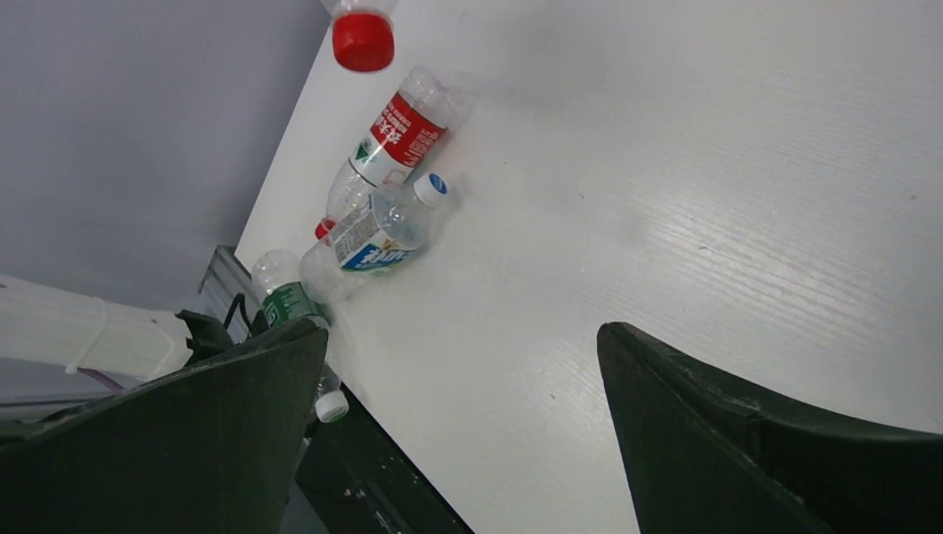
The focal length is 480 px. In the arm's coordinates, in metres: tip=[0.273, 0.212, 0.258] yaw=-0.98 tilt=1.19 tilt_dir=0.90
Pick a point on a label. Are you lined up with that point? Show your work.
Label: at (390, 150)
Where the gripper would land if lowered straight down: (674, 350)
Error right in the image ≈ -0.244 m
Error up in the image ≈ 0.203 m
Image right, in the arm's axes = (cos(yaw), sin(yaw)) = (cos(-0.98), sin(-0.98)) = (0.557, -0.830)
Image up, in the arm's axes = (-sin(yaw), cos(yaw)) = (0.830, 0.557)
Move = error right × image right + error up × image up = -0.244 × (0.557, -0.830) + 0.203 × (0.830, 0.557) = (0.033, 0.316) m
New position = tip + move = (0.273, 0.212) + (0.033, 0.316) = (0.306, 0.528) m
Distance to move = √(0.033² + 0.316²) = 0.318 m
Lined up (within 0.02 m)? 0.318 ≥ 0.02, so no
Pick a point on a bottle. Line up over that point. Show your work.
Bottle: at (361, 33)
Where the gripper would land if lowered straight down: (674, 350)
Error right in the image ≈ -0.080 m
Error up in the image ≈ 0.152 m
Image right, in the arm's axes = (cos(yaw), sin(yaw)) = (cos(-0.98), sin(-0.98)) = (0.557, -0.830)
Image up, in the arm's axes = (-sin(yaw), cos(yaw)) = (0.830, 0.557)
Move = error right × image right + error up × image up = -0.080 × (0.557, -0.830) + 0.152 × (0.830, 0.557) = (0.082, 0.151) m
New position = tip + move = (0.273, 0.212) + (0.082, 0.151) = (0.355, 0.363) m
Distance to move = √(0.082² + 0.151²) = 0.172 m
Lined up before moving (within 0.02 m)? 0.172 ≥ 0.02, so no
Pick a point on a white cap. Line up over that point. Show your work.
White cap: at (430, 188)
Where the gripper would land if lowered straight down: (674, 350)
Error right in the image ≈ -0.197 m
Error up in the image ≈ 0.155 m
Image right, in the arm's axes = (cos(yaw), sin(yaw)) = (cos(-0.98), sin(-0.98)) = (0.557, -0.830)
Image up, in the arm's axes = (-sin(yaw), cos(yaw)) = (0.830, 0.557)
Move = error right × image right + error up × image up = -0.197 × (0.557, -0.830) + 0.155 × (0.830, 0.557) = (0.019, 0.250) m
New position = tip + move = (0.273, 0.212) + (0.019, 0.250) = (0.292, 0.462) m
Distance to move = √(0.019² + 0.250²) = 0.251 m
Lined up before moving (within 0.02 m)? 0.251 ≥ 0.02, so no
